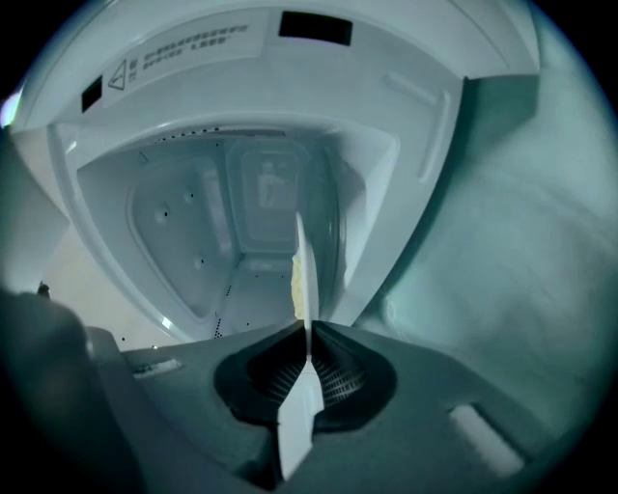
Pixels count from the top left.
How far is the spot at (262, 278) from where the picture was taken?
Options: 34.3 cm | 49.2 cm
34.3 cm
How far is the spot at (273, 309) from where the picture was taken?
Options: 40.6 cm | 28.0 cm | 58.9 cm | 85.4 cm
28.0 cm
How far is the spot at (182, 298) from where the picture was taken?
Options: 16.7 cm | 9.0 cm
16.7 cm
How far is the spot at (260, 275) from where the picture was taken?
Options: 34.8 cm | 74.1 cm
34.8 cm
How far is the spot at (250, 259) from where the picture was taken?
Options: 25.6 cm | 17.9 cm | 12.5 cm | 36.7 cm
36.7 cm
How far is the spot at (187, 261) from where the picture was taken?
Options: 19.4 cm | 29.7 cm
19.4 cm
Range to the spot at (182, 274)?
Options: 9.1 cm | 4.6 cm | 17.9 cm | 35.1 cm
17.9 cm
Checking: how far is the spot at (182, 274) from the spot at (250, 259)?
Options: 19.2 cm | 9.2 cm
19.2 cm
